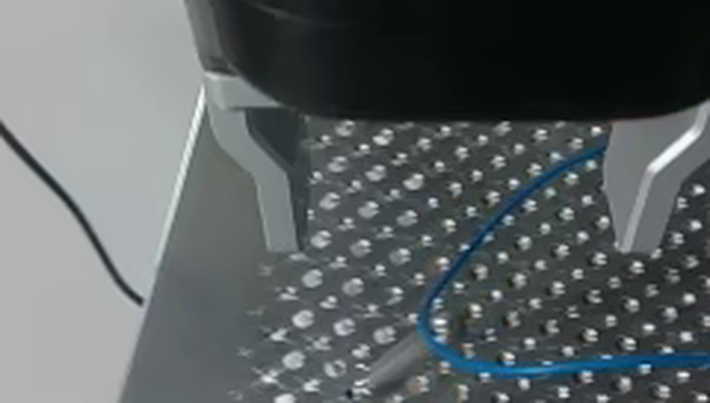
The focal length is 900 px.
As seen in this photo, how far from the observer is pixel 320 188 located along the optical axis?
0.451m

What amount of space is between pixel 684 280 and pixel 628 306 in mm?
33

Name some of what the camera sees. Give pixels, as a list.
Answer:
- thin blue cable [616, 362]

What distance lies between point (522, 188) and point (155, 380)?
0.669ft

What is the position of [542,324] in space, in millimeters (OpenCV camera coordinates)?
(94, 61, 446)

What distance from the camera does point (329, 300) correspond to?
43.7cm

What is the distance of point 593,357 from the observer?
44.1 cm

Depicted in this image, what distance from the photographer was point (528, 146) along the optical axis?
1.544ft

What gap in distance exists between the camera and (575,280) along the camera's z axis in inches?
17.86

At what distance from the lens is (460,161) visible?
18.26 inches

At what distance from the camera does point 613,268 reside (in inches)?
17.98

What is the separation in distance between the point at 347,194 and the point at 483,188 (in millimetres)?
71

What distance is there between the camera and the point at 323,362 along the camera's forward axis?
427 millimetres

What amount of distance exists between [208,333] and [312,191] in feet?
0.281

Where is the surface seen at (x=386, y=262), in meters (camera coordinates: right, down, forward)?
(0.015, 0.030, 0.444)
